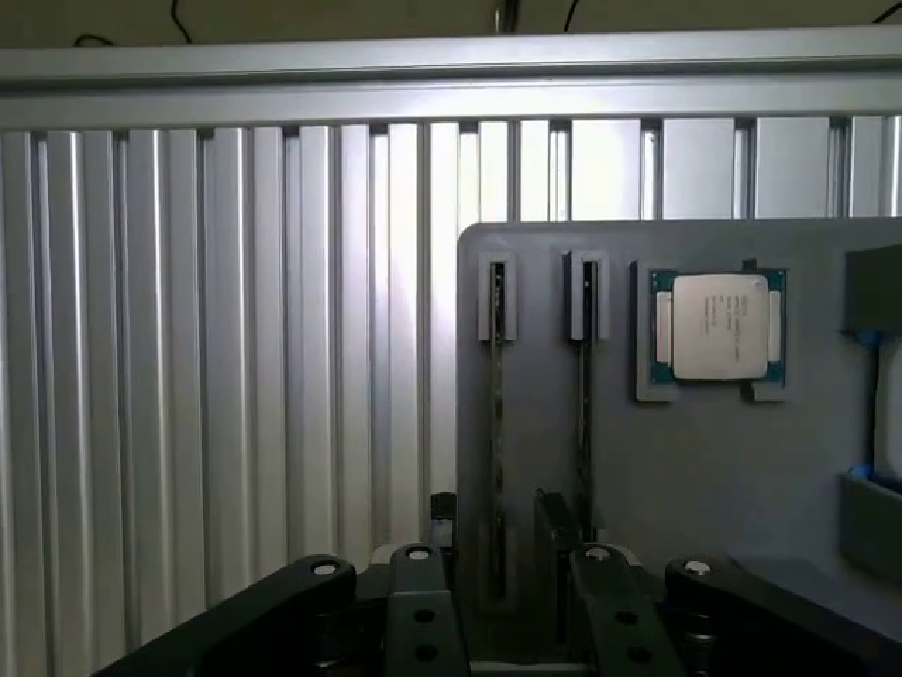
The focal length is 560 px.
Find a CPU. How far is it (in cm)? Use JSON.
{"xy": [720, 326], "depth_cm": 21.9}
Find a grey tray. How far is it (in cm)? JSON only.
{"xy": [705, 478], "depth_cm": 23.6}
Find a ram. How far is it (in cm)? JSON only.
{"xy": [498, 408], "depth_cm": 23.3}
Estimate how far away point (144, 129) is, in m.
0.254
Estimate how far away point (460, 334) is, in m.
0.244
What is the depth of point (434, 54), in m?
0.242
